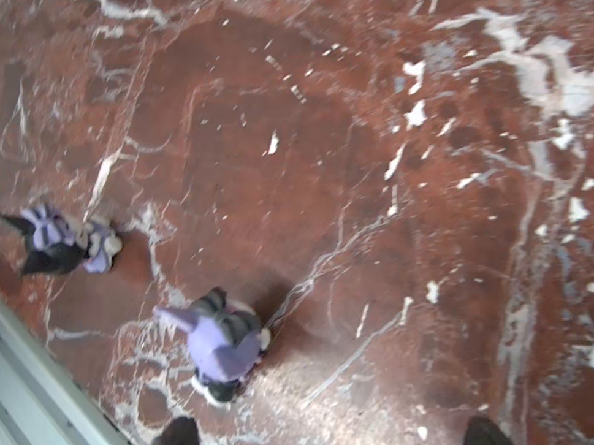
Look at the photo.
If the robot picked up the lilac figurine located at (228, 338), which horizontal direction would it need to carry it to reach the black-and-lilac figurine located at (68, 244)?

Left.

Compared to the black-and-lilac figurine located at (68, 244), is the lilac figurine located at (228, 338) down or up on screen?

Down.

